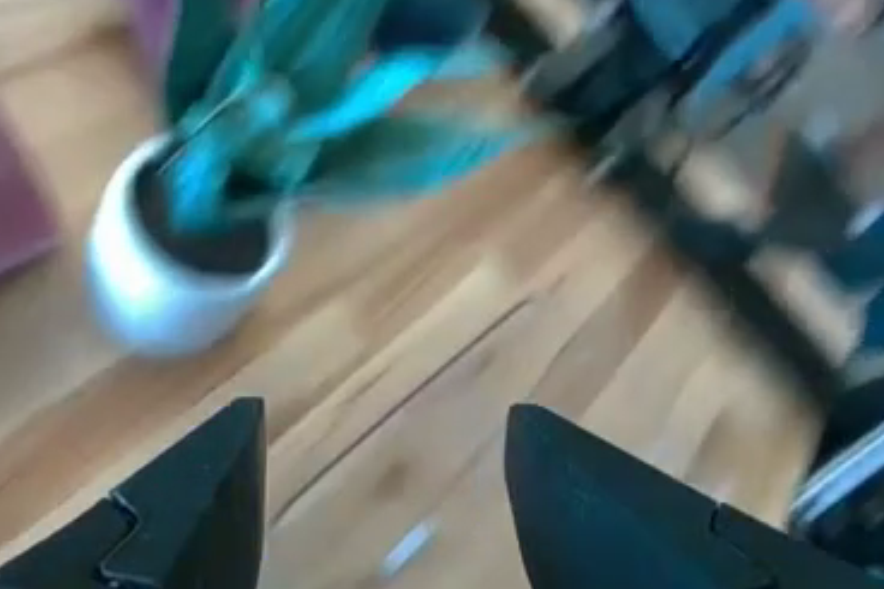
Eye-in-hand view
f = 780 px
Question: Robot: what's my move to the potted plant at (287, 135) in my own frame, on all axes?
A: 2.9 cm to the left / 1.3 cm up / 22.4 cm forward B: 2.9 cm to the right / 1.3 cm up / 22.4 cm forward
Answer: A

